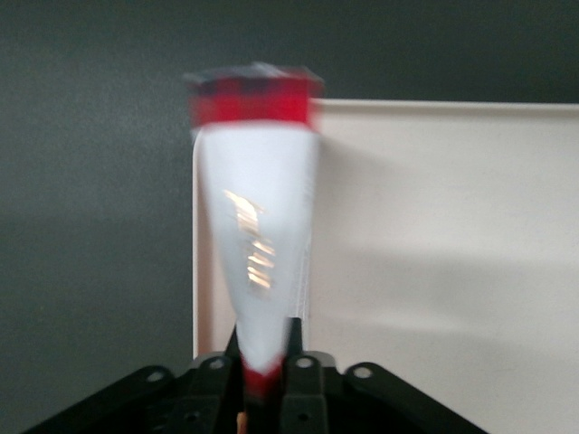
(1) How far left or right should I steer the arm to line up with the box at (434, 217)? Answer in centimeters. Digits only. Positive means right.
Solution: 10.0
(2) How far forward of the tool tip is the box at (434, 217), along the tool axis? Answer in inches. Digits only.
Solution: 2.3
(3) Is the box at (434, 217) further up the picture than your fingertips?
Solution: yes
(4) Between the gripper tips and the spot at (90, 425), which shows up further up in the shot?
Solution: the gripper tips
